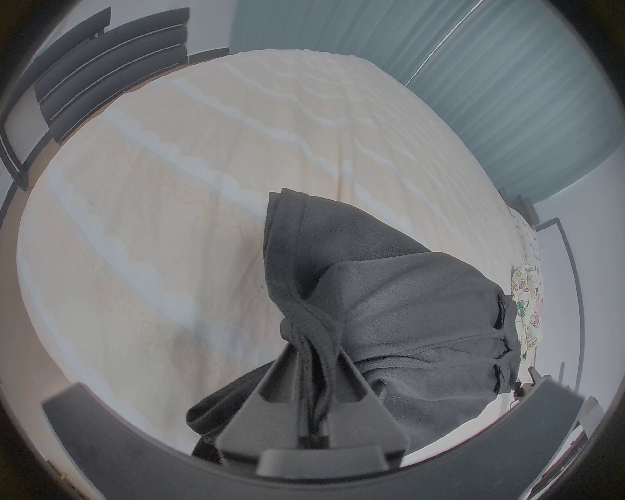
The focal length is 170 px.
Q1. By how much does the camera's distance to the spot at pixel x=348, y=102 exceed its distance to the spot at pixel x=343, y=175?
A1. About 7.1 centimeters

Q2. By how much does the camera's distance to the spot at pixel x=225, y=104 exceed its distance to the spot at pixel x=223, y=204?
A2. About 2.9 centimeters

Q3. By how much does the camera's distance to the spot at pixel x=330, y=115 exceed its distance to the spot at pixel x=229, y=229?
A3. About 8.4 centimeters

